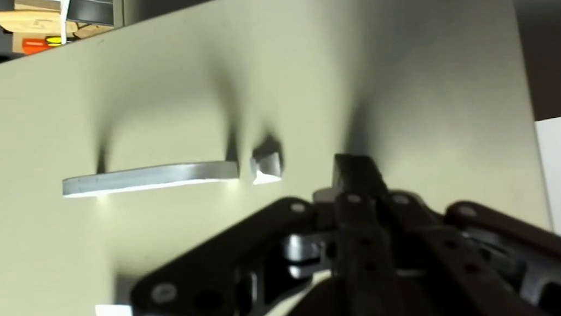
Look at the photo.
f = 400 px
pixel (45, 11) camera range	99.2 cm
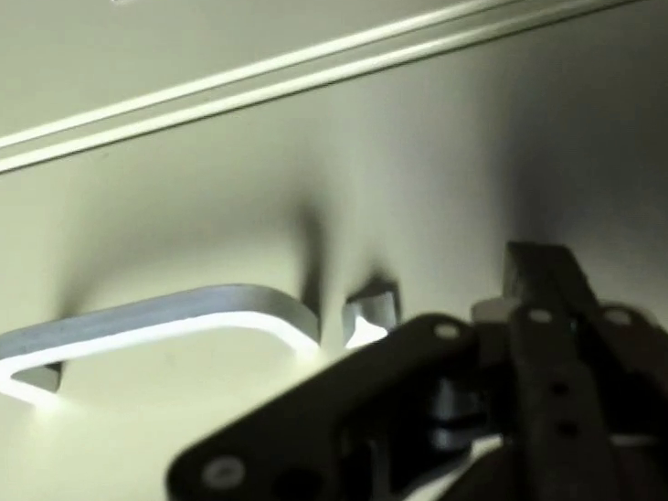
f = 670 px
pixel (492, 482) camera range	8.6 cm
